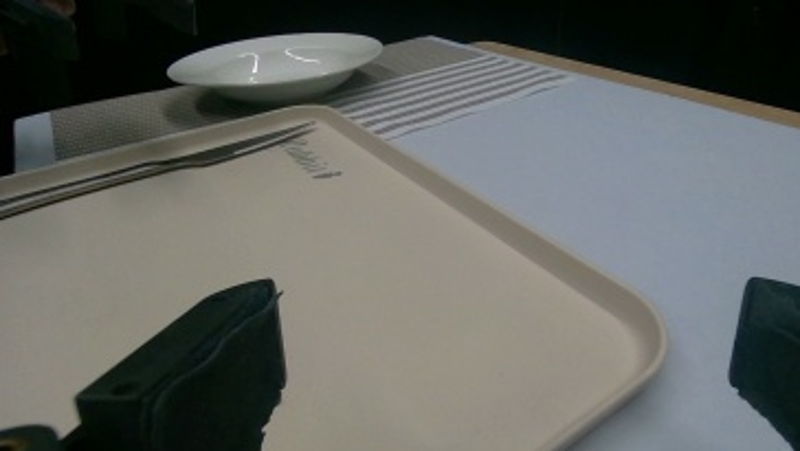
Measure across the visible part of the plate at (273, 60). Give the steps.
Physical size ≈ 18.5 cm
Edge pixels: (172, 79), (371, 60)
Apparent size = √((371 - 172)² + (79 - 60)²) = 200 px
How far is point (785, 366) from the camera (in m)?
0.082
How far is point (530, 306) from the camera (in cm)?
21.2
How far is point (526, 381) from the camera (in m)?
0.179
